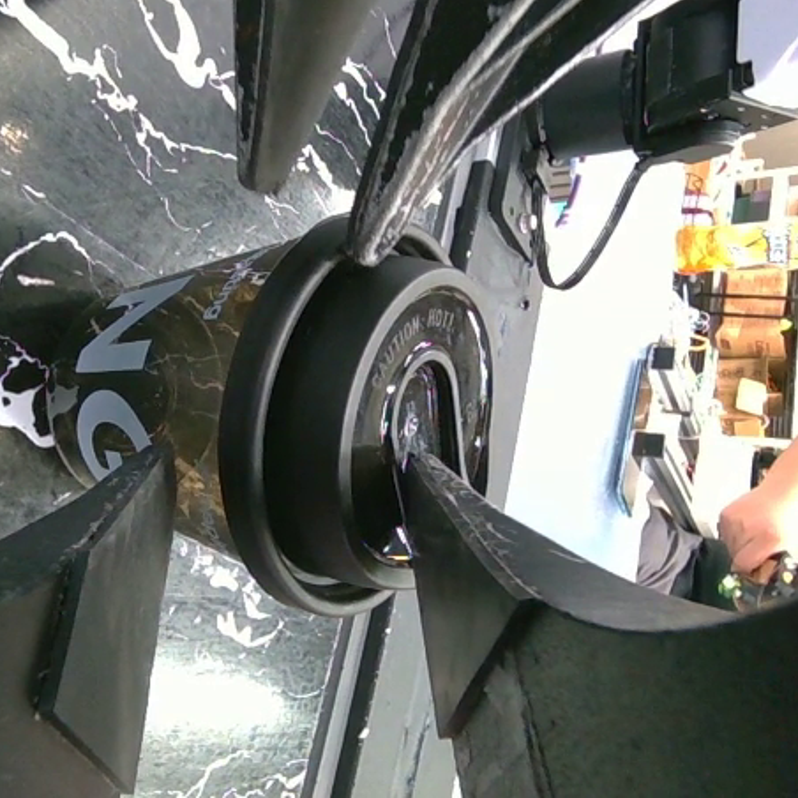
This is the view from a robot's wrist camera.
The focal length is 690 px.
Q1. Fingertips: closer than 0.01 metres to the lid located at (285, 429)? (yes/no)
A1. no

